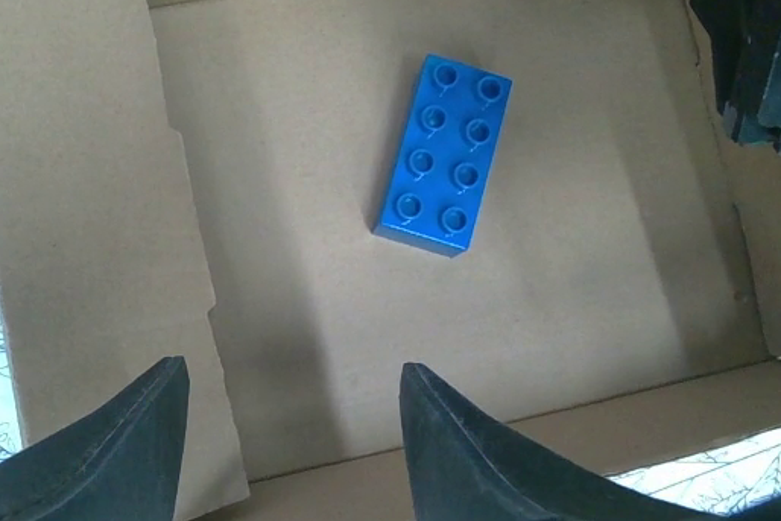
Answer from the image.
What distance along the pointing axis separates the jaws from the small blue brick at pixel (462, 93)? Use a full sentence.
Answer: Depth-wise, along the approach, the small blue brick at pixel (462, 93) lies in front of the fingers by 12.2 centimetres.
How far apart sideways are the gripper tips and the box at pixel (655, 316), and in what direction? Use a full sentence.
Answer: The horizontal offset in the image from the tool tip to the box at pixel (655, 316) is 13.2 centimetres right.
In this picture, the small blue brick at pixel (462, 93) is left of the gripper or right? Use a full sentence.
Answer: With respect to the fingers, the small blue brick at pixel (462, 93) is located on the right.
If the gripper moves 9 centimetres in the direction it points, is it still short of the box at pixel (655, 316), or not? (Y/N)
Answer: N
